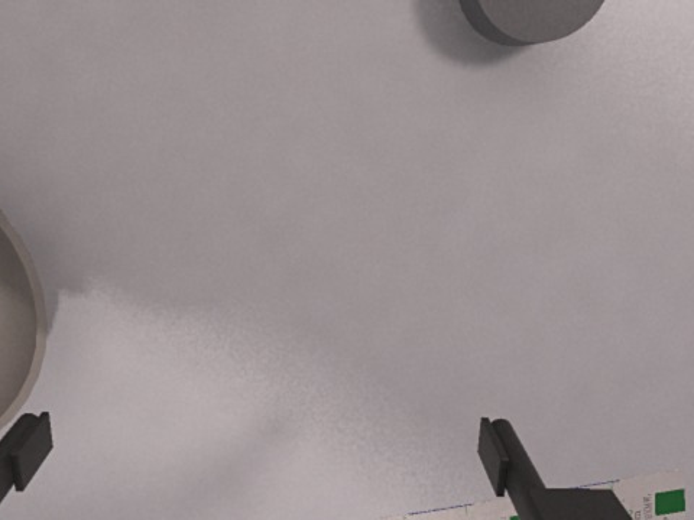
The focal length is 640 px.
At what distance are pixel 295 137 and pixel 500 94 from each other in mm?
66

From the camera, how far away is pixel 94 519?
0.23 m

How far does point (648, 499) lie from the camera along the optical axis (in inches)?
9.82

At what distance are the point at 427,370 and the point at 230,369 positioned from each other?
6.9cm

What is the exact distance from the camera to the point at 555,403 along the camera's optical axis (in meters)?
0.24

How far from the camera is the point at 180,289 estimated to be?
21.4 centimetres

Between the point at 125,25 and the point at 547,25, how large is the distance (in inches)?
4.84

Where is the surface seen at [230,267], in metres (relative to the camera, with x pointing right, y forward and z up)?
(-0.039, 0.213, -0.003)

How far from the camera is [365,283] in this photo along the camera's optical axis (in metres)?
0.22

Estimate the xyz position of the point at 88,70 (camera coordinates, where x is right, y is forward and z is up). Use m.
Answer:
(-0.079, 0.193, 0.058)

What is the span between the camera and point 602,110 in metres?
0.21

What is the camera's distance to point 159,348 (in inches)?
8.62

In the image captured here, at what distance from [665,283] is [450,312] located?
0.07 m

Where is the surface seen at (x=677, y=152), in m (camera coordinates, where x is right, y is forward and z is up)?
(0.107, 0.214, 0.035)

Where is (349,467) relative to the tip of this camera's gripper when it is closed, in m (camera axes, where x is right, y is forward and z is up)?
(0.020, 0.085, -0.035)

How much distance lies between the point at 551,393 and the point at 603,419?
2.3 cm

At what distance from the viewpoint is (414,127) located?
20.6 cm

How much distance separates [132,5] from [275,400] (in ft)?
0.45

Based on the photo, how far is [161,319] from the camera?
216mm
